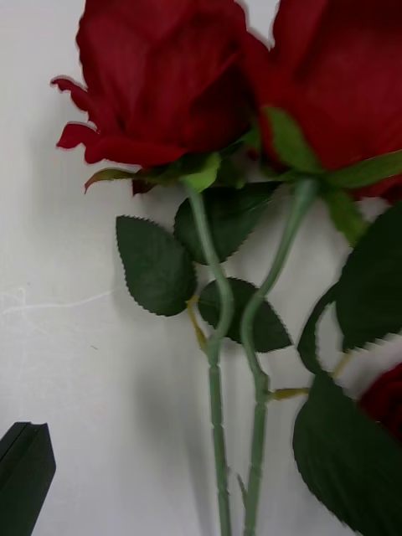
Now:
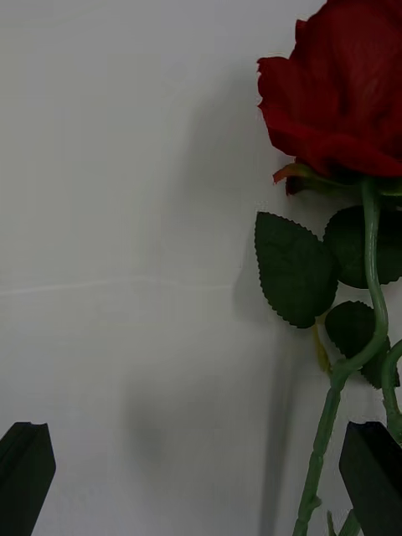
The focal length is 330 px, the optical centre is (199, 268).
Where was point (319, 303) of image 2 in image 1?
[179, 289]
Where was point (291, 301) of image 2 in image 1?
[154, 294]
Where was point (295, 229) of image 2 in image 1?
[147, 226]
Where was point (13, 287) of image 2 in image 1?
out of view
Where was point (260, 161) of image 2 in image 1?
hidden
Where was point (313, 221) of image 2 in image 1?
[169, 217]
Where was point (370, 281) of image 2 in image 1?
[208, 260]
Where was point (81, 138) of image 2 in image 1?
out of view
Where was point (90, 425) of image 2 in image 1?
hidden
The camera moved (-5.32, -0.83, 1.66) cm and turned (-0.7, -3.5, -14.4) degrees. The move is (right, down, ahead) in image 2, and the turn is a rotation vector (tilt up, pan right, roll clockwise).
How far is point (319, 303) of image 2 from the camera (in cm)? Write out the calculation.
In image 1: (179, 289)
Lens distortion: small
With the camera's turn undone = (179, 289) rotated by (0.7, 3.5, 14.4) degrees = (195, 282)
Shift in x = 195 − 319 = -124 px
Pixels from centre = 195 − 199 = -4 px
Depth = (focal length × move right − pixels from centre × move ahead) ÷ shift = (330 × (-5.32) − (-4) × 1.66) ÷ (-124) = (-1755.6 − (-6.64)) ÷ (-124) = -1748.96 ÷ (-124) = 14.1 cm
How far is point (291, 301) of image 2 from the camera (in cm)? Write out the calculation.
In image 1: (154, 294)
Lens distortion: small
With the camera's turn undone = (154, 294) rotated by (0.7, 3.5, 14.4) degrees = (170, 280)
Shift in x = 170 − 291 = -121 px
Pixels from centre = 170 − 199 = -29 px
Depth = (focal length × move right − pixels from centre × move ahead) ÷ shift = (330 × (-5.32) − (-29) × 1.66) ÷ (-121) = (-1755.6 − (-48.14)) ÷ (-121) = -1707.46 ÷ (-121) = 14.1 cm
